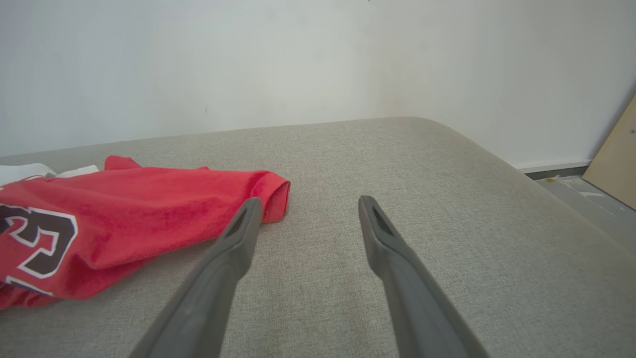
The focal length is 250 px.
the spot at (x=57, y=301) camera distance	6.7 inches
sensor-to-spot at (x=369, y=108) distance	24.5 inches
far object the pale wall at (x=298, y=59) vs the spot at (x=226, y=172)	the pale wall at (x=298, y=59)
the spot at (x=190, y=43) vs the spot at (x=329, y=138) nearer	the spot at (x=329, y=138)
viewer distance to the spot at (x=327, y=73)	22.1 inches
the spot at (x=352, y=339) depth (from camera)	6.1 inches
